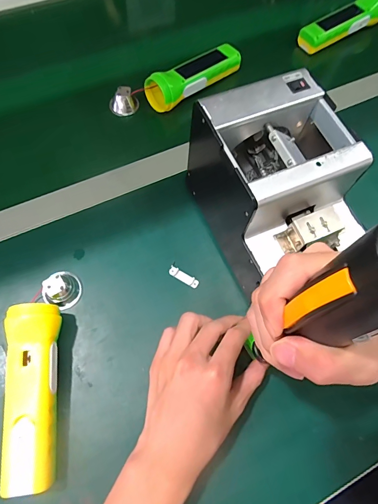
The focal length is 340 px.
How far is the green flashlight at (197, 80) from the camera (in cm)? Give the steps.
Endpoints: (147, 101), (236, 48)
Actual span ≈ 15.6 cm
Span in the image = √((236 - 147)² + (101 - 48)²) = 104 px
Depth = focal length × actual span / span in the image = 340 × 15.6 / 104 = 51.0 cm
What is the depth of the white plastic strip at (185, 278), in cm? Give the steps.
Endpoints: (169, 268), (198, 285)
Actual span ≈ 3.9 cm
Span in the image = √((198 - 169)² + (285 - 268)²) = 34 px
Depth = focal length × actual span / span in the image = 340 × 3.9 / 34 = 39.0 cm
